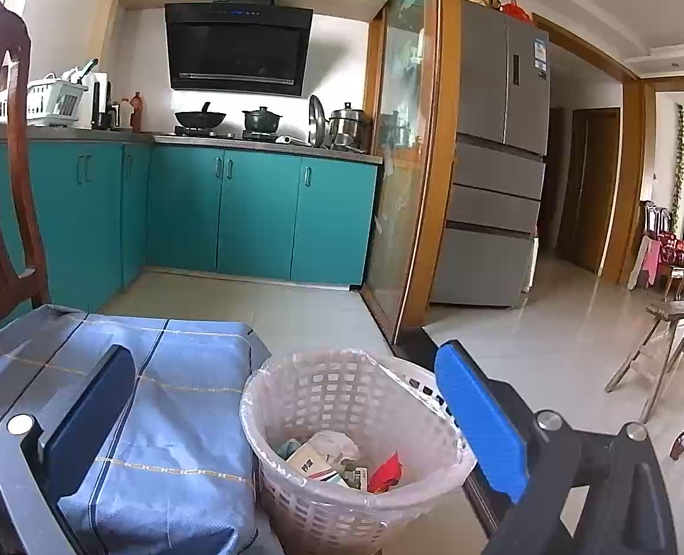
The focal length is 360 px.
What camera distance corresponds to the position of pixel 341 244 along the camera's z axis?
208.6cm

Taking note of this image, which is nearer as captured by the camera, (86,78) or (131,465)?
(131,465)

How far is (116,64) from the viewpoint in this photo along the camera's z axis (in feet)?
6.17

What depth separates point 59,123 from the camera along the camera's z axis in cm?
89.0

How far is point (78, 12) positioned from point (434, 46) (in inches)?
76.75

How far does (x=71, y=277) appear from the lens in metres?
1.05

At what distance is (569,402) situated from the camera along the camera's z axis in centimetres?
129.8

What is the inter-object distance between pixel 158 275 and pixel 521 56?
8.421 feet

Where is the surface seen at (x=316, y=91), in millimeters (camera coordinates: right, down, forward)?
(-147, -1280, 2263)

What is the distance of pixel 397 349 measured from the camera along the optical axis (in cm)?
158.7

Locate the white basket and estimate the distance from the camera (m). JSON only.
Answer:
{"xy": [351, 456], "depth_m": 0.470}

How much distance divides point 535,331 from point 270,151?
1889 mm

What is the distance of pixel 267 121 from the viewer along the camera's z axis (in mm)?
2004

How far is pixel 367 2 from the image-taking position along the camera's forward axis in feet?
5.95

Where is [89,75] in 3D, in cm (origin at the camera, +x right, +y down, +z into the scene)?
(-98.9, -80.2, 101.6)

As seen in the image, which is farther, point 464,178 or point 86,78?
point 464,178

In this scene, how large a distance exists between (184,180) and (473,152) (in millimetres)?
1630

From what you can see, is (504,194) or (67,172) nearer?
(67,172)
